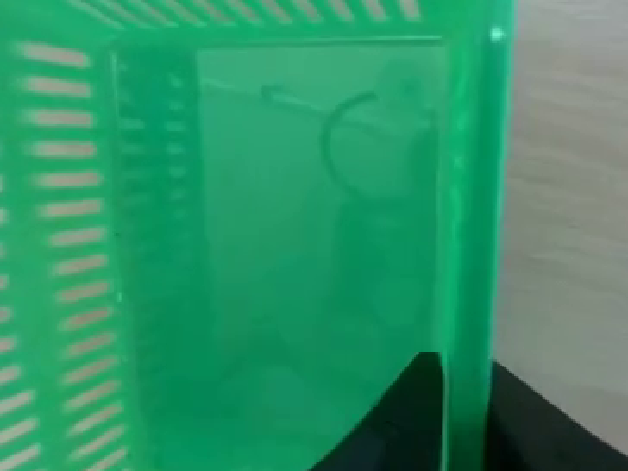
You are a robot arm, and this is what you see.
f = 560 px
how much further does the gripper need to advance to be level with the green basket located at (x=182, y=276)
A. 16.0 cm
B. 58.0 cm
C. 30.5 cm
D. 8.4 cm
D
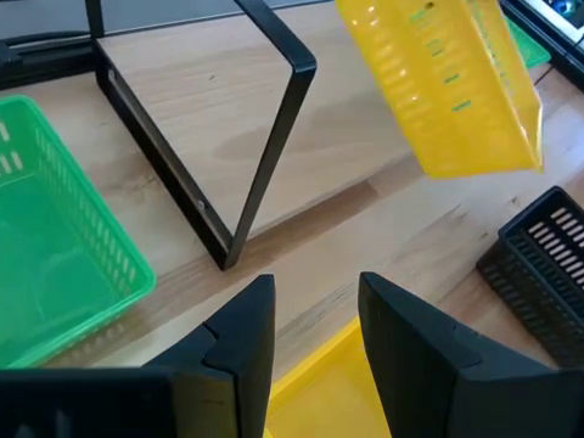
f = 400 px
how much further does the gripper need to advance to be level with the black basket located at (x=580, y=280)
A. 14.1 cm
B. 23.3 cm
B
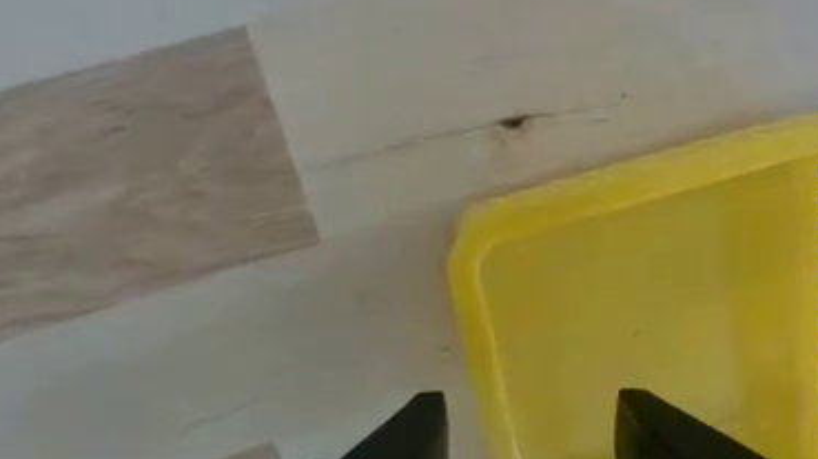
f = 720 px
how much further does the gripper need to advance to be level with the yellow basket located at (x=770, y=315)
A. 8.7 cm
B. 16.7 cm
A
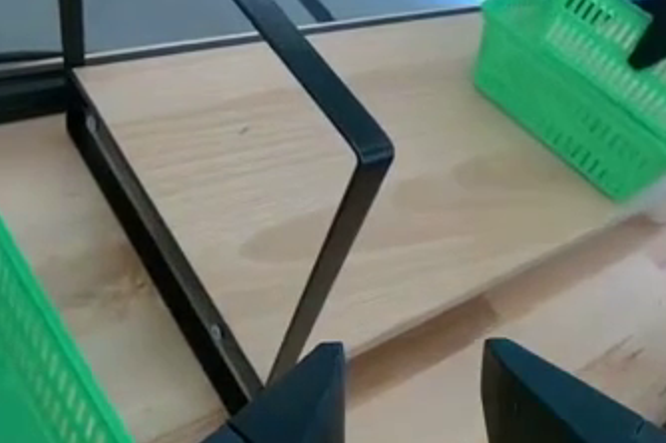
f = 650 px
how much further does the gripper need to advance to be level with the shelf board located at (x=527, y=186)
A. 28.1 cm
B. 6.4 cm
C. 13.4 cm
A
